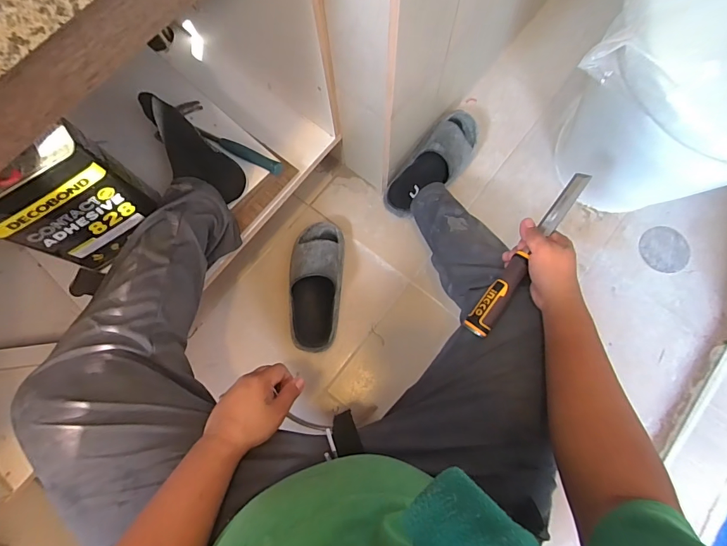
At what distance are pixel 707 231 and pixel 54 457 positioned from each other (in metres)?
1.18

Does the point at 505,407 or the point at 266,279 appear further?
the point at 266,279

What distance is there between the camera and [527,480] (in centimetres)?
44.7

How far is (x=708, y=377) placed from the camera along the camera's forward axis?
76.0 centimetres

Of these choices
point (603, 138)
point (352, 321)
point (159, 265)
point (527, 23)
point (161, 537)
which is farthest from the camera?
point (527, 23)

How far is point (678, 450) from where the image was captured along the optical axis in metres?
0.73

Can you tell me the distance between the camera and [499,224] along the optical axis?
0.88m

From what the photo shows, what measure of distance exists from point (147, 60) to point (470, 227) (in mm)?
742

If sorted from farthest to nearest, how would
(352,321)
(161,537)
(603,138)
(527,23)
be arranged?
1. (527,23)
2. (352,321)
3. (603,138)
4. (161,537)

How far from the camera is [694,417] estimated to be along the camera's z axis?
2.437ft

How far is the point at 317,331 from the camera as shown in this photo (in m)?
0.80

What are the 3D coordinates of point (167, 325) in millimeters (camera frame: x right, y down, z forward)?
(-278, 73, 554)

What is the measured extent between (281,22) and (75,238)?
0.53m

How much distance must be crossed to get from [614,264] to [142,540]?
94.8 centimetres

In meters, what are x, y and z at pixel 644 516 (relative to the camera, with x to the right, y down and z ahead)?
(0.225, 0.194, 0.302)

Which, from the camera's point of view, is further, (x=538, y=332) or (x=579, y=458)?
(x=538, y=332)

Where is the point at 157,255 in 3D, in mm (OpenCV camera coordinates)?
(-309, -27, 584)

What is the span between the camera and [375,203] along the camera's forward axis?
35.87 inches

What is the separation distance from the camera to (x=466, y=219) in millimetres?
715

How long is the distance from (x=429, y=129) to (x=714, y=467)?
35.08 inches

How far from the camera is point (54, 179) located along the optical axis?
0.49 m

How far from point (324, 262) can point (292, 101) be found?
0.35 m

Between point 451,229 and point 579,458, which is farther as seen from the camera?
point 451,229
